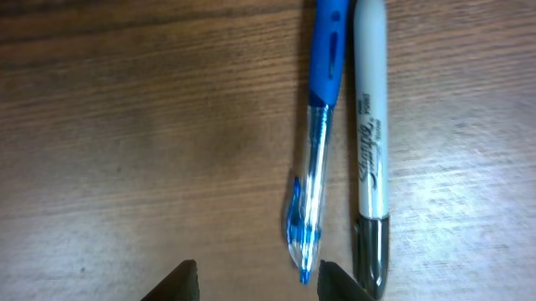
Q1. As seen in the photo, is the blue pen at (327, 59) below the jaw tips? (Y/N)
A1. N

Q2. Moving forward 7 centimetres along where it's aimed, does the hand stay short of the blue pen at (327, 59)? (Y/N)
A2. N

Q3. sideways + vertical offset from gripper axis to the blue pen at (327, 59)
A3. 24 millimetres right, 61 millimetres up

